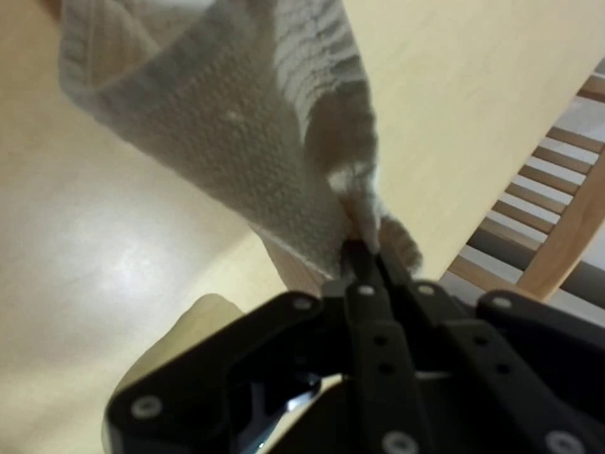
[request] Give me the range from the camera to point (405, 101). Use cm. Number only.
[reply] 51.2
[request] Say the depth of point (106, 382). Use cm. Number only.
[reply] 38.2
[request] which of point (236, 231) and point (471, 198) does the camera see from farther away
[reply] point (471, 198)
